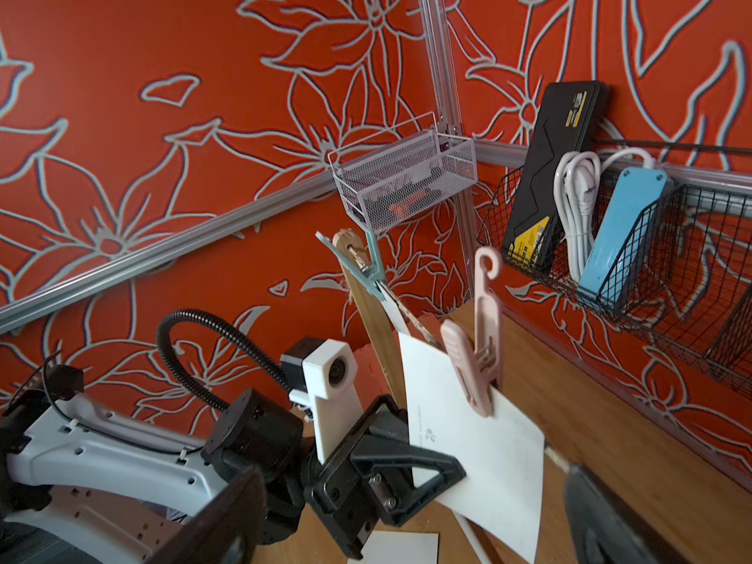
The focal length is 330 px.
**Question:** how far till the fingertips are even with the teal clothespin
(Unit: centimeters) Roughly is fine.
**Answer:** about 19 centimetres

**Question:** Sideways distance, fingertips to the teal clothespin (centimeters)? Roughly is fine.
**Answer:** left: 4 centimetres

